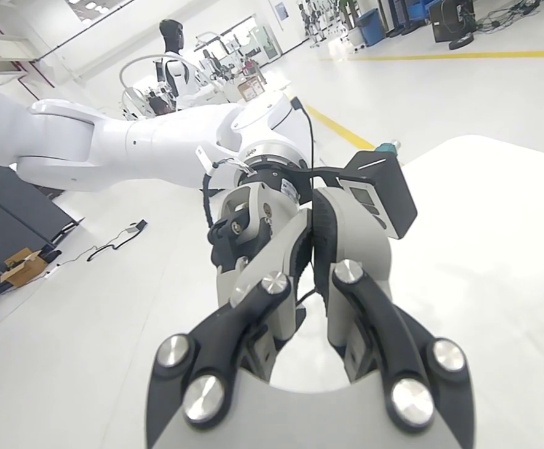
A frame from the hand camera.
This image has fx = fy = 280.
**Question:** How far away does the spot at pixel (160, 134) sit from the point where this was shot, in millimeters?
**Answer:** 339 millimeters

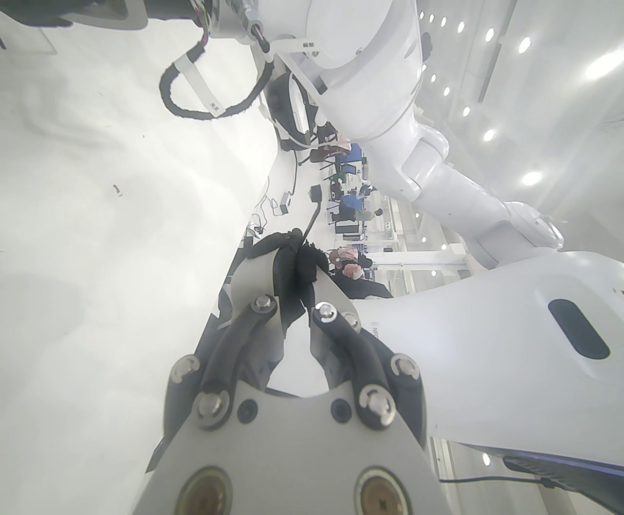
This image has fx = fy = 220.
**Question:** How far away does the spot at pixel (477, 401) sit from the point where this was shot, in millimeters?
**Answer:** 273 millimeters

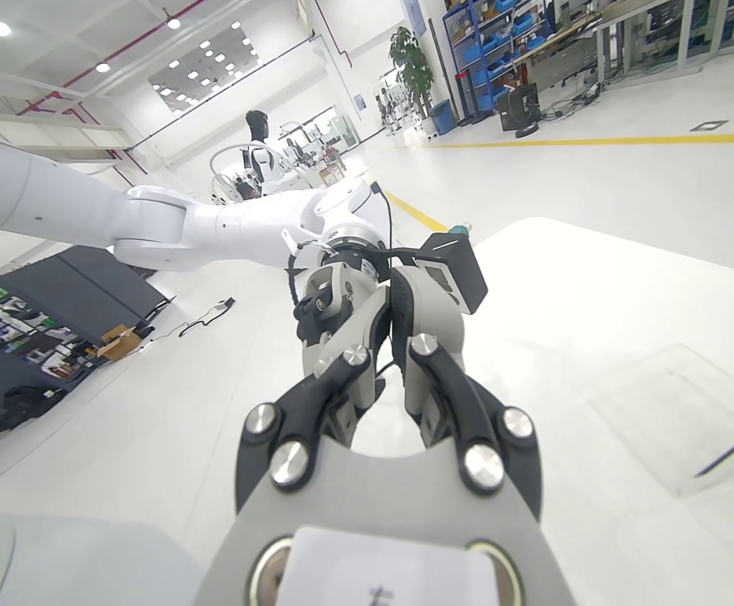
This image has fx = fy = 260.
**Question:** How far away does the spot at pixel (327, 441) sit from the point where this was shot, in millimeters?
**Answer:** 63 millimeters

